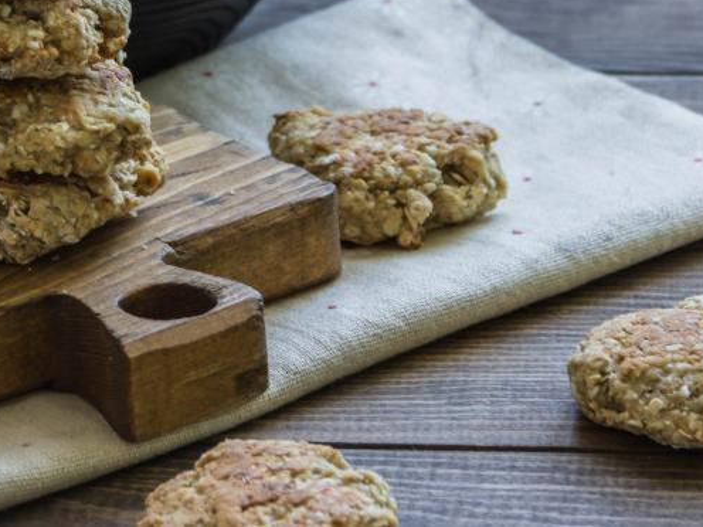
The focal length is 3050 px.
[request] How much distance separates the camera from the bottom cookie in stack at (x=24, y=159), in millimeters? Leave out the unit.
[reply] 726
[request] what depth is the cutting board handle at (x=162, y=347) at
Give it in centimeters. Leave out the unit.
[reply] 70.9
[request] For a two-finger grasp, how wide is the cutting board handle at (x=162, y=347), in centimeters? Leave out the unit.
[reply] 4.8
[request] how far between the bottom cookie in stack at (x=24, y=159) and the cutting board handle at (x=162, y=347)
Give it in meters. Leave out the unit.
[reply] 0.057
